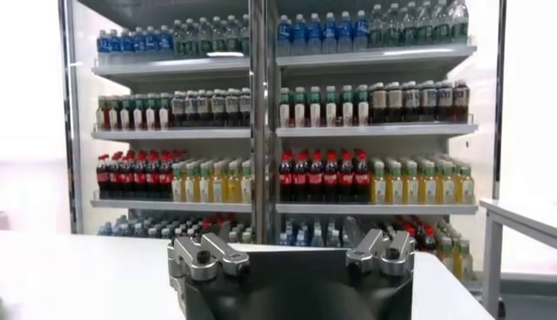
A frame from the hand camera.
How much distance separates the camera from the surface at <381, 70>? Measure in m. Digits only.

1.49

Distance, the surface at <381, 70> to the surface at <11, 154>? Measure in m. Digits only.

2.78

Where along the depth axis is the surface at <11, 154>, counting from the camera? Measure in m. Digits only.

2.25

Please report the distance between the lens and the surface at <464, 78>. Measure in m. Digits only.

1.54

The surface at <338, 37> vs the surface at <30, 170>, which is nearer the lens?

surface at <338, 37>

